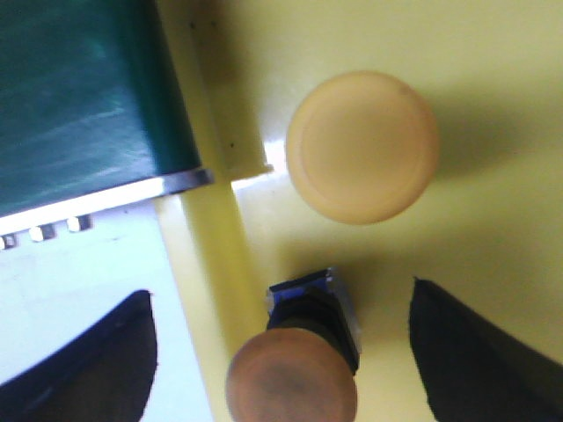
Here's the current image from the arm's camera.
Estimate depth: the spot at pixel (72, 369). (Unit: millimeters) 77 millimeters
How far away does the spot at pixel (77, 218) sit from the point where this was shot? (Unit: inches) 5.5 inches
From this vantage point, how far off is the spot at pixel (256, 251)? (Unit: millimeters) 198 millimeters
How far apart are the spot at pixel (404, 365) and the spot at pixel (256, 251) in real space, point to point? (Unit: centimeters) 8.2 centimeters
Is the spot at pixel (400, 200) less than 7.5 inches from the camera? yes
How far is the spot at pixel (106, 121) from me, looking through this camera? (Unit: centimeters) 12.8 centimeters
